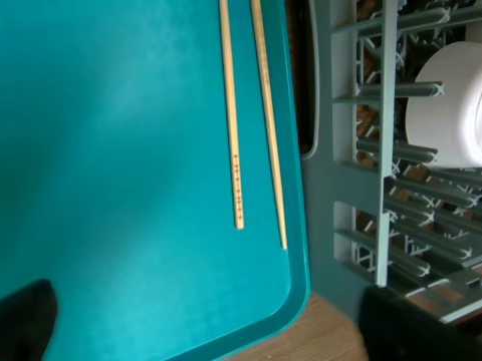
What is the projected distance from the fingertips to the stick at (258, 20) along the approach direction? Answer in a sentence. For the fingertips to be even with the stick at (258, 20), the arm must advance 23.1 cm.
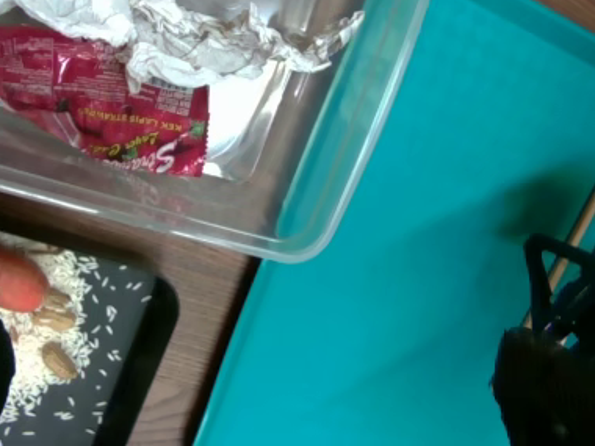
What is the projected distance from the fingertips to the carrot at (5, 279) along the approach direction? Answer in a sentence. For the fingertips to be even with the carrot at (5, 279), the arm must advance 14.4 cm.
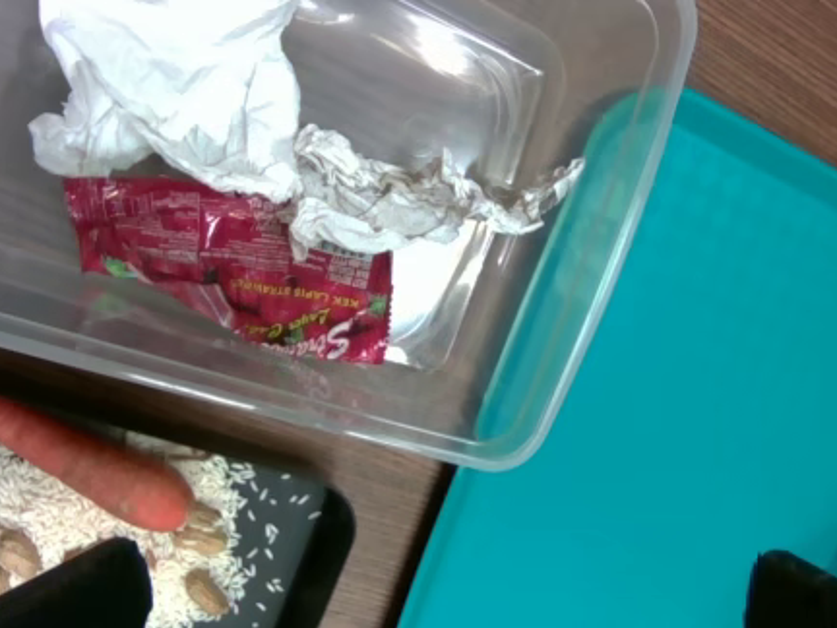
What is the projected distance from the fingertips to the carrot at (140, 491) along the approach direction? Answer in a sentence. For the fingertips to be even with the carrot at (140, 491), the arm must advance 14.4 cm.
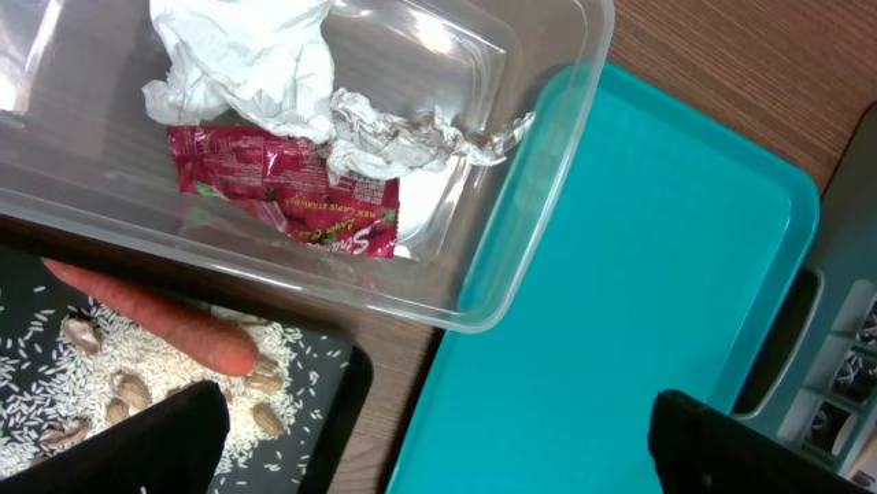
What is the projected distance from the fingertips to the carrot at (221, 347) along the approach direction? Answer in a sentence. For the fingertips to be even with the carrot at (221, 347), the arm must advance 14.4 cm.
